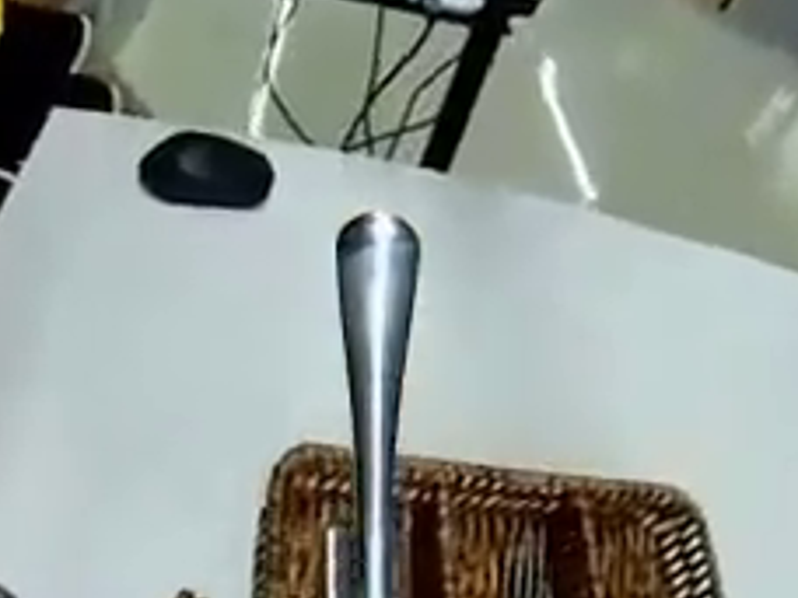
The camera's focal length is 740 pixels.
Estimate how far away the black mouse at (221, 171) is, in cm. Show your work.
Actual size ≈ 10.3 cm
Endpoints: (138, 165), (274, 175)
Size in pixels = √((274 - 138)² + (175 - 165)²) = 136 px
Distance = focal length × actual size / size in pixels = 740 × 10.3 / 136 = 56.0 cm
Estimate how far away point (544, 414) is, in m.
0.489
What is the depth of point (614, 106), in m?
2.775
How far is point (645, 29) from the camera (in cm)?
355.6
